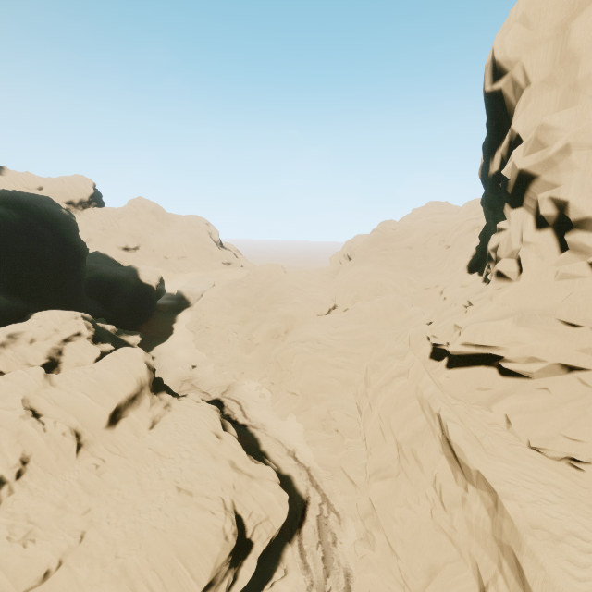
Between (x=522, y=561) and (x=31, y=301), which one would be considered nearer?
(x=522, y=561)

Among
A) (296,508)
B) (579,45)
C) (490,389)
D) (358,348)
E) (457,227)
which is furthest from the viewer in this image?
(457,227)

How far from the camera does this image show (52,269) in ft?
158

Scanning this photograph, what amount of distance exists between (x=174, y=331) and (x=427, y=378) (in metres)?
60.6

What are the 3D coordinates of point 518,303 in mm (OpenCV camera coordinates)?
(8719, 308, 11602)

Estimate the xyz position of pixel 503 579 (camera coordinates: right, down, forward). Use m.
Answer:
(6.00, 8.19, 8.55)

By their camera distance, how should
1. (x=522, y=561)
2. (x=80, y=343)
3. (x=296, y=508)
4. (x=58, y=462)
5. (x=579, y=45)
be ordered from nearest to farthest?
1. (x=522, y=561)
2. (x=579, y=45)
3. (x=58, y=462)
4. (x=296, y=508)
5. (x=80, y=343)

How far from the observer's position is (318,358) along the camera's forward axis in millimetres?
35312

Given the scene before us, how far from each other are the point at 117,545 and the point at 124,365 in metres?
14.7

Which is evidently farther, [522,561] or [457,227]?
[457,227]

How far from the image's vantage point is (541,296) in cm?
1129

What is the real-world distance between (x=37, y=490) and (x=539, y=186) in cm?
2901

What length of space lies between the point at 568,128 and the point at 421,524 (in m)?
15.1

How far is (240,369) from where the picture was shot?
151ft

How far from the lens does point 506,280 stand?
1290 cm

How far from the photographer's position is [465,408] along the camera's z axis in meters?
11.6

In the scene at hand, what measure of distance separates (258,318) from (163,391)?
2015 centimetres

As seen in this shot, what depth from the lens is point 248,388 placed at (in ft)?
142

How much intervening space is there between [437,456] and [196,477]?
16593 millimetres

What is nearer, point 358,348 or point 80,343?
point 358,348

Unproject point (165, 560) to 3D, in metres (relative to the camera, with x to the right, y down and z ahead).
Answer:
(-6.75, 13.63, 15.27)

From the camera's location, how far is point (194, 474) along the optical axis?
20734 millimetres

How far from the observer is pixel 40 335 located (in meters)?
36.1
